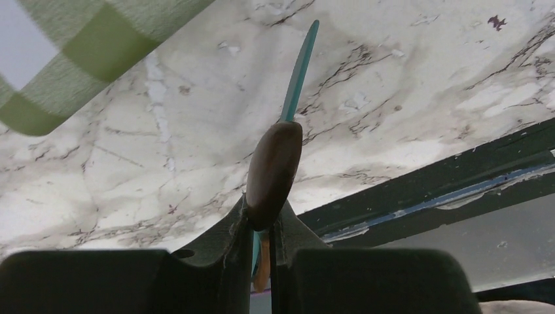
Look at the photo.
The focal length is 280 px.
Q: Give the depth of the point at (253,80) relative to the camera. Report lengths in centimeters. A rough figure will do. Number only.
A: 13
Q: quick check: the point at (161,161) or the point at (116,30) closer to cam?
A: point at (116,30)
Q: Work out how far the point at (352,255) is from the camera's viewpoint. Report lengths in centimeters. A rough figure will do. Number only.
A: 3
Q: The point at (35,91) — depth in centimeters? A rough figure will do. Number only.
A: 10
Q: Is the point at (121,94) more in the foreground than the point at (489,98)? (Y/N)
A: Y
